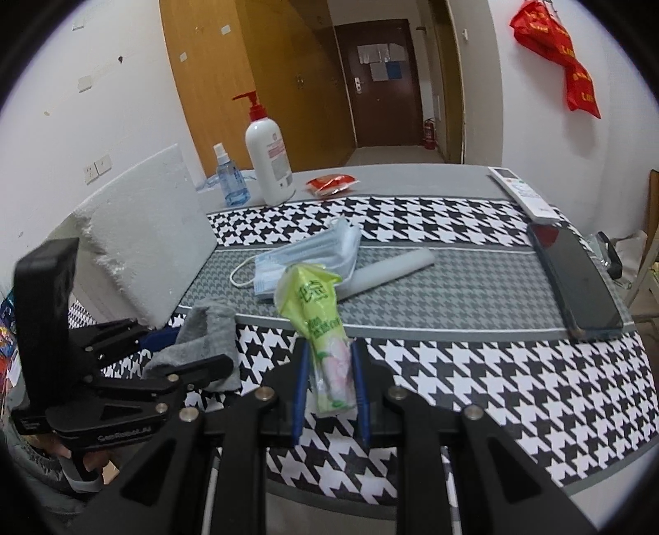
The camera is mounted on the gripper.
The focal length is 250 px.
Input: Give me the depth of the green tissue pack near [321, 312]. In mm, please.
Output: 116 mm
Input: Does the gap between the lens and the spot at [466, 254] exceed 100 mm? Answer yes or no.
Output: Yes
Input: Need depth of the spot at [244, 282] from the camera. In mm, please.
Output: 263 mm
Input: The spot at [363, 313] and the spot at [426, 129]: which of them is farther from the lens?
Output: The spot at [426, 129]
Input: For this photo, is the spot at [380, 236] or the spot at [131, 247] closer to the camera?
Output: The spot at [131, 247]
